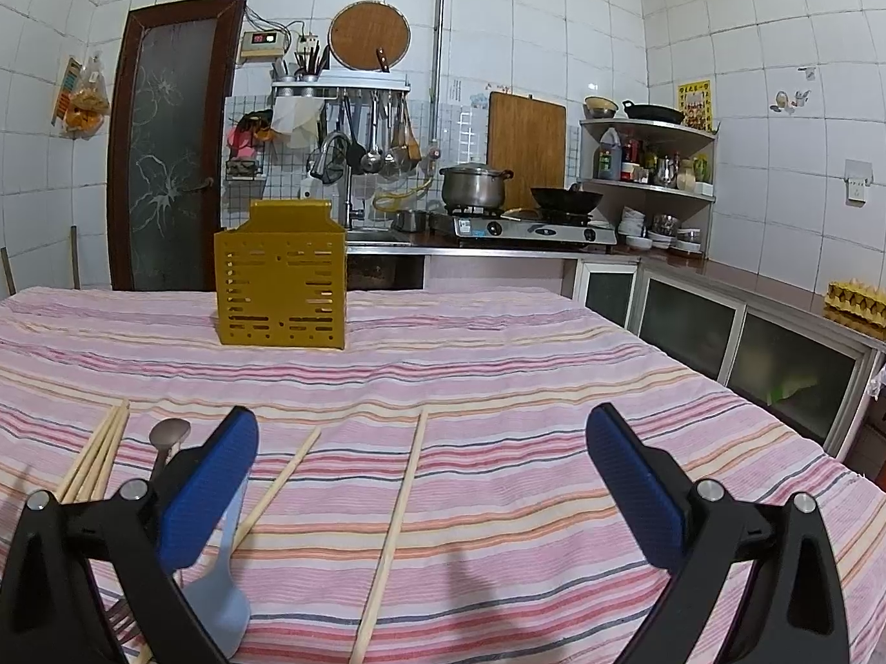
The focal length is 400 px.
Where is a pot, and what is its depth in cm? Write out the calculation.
Pixel: (474, 186)
Endpoints: (443, 184), (504, 187)
Apparent size = sqrt((504 - 443)^2 + (187 - 184)^2) = 61 px
Physical size ≈ 23.0 cm
Distance from the camera = focal length * physical size / apparent size = 400 * 23.0 / 61 = 150.8 cm
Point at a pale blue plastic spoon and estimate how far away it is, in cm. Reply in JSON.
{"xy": [222, 595], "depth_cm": 12.7}
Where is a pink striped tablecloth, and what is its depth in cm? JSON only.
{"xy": [516, 383], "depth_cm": 36.2}
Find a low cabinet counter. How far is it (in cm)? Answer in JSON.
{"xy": [741, 312], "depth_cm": 95.4}
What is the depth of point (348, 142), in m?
1.505
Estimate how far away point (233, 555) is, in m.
0.155
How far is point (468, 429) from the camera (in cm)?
29.0
